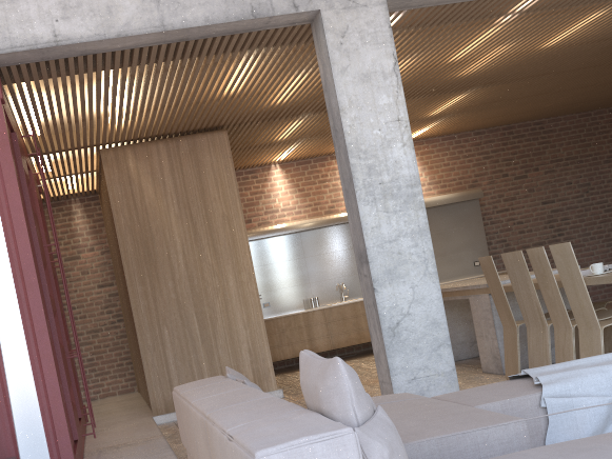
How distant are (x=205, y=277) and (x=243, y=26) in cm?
411

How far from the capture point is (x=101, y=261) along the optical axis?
46.9 ft

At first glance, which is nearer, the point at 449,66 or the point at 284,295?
the point at 449,66

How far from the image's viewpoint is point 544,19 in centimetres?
904

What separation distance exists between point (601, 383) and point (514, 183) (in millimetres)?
11255

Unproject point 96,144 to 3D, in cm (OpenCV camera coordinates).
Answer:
(-239, -96, 1059)

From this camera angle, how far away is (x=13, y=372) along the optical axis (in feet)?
9.07

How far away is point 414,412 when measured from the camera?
493 cm

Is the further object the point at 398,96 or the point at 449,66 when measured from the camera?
the point at 449,66

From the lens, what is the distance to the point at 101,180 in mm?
12427

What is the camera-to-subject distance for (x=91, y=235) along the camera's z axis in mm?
14310

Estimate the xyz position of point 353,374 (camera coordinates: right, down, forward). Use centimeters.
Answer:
(16, 49, 311)

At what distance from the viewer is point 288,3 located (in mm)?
7102

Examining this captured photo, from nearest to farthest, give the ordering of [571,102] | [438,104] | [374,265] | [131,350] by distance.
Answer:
[374,265] < [438,104] < [131,350] < [571,102]

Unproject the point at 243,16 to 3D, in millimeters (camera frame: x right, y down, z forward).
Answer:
(-464, -1563, 7016)

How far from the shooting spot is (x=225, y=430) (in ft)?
10.9

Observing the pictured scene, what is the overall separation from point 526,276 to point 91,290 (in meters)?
8.28

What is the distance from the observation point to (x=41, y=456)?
2.76 metres

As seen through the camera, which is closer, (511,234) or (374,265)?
(374,265)

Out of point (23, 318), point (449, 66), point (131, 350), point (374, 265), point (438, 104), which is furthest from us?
point (131, 350)

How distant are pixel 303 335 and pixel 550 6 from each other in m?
6.71

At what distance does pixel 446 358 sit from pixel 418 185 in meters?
1.34

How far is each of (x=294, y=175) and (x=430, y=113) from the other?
2849 millimetres
